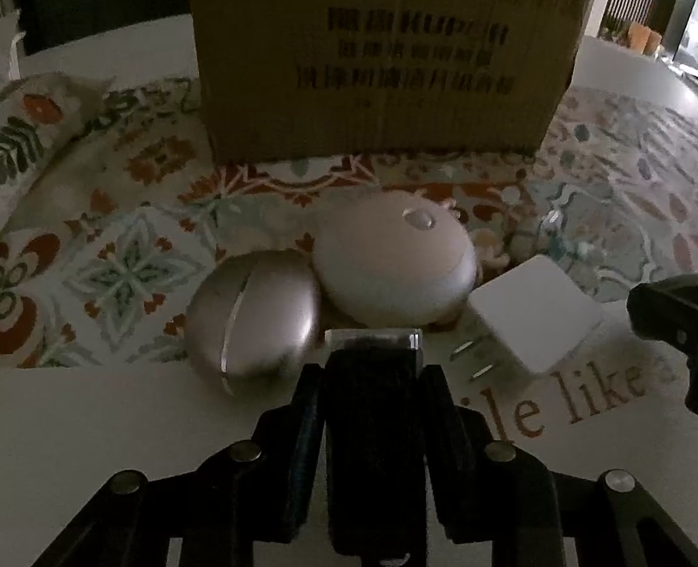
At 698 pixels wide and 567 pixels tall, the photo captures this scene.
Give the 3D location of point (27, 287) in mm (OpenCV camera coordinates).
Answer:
(-176, 3, 169)

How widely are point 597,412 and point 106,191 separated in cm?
29.3

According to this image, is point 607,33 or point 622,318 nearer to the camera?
point 622,318

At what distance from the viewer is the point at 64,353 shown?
0.150 metres

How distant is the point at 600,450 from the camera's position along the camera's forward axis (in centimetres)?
13.4

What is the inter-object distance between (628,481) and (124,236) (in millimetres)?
230

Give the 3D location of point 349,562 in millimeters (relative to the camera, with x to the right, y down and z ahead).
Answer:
(-1, 92, 111)

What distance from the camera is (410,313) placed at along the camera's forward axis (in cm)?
15.1

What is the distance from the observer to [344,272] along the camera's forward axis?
155mm

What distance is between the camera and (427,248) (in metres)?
0.156

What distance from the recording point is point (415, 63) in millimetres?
194

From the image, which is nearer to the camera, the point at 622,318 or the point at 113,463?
the point at 113,463

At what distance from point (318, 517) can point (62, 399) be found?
0.118 meters

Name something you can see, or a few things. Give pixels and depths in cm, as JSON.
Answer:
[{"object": "cardboard box", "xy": [383, 46], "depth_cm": 18.3}]

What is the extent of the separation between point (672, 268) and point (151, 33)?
2.074 ft

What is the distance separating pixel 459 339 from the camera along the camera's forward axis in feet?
0.543

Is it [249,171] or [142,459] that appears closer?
[142,459]

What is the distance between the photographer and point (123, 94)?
0.303m
